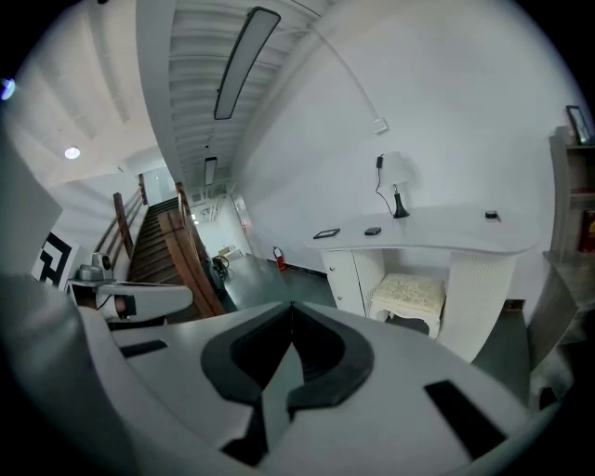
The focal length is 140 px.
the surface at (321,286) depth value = 174 cm
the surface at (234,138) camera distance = 241 cm
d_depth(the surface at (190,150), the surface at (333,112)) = 128 cm
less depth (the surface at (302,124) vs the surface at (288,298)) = The surface at (302,124)
